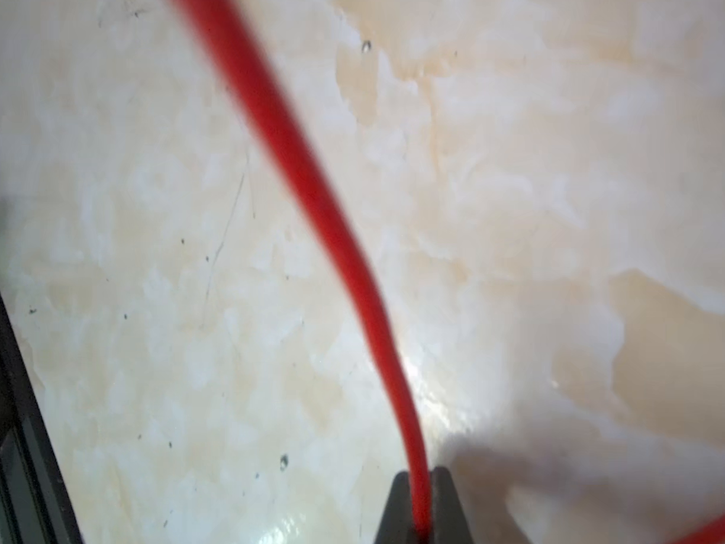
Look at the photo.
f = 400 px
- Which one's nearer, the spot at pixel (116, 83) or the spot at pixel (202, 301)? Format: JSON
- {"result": "spot at pixel (202, 301)"}
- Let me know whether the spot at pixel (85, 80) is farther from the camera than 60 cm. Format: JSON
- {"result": false}
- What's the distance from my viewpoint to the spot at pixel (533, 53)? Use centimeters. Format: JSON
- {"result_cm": 9.3}
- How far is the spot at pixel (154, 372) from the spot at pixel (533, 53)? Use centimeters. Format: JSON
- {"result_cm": 17.7}
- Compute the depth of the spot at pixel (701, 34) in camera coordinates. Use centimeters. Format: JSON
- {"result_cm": 7.2}
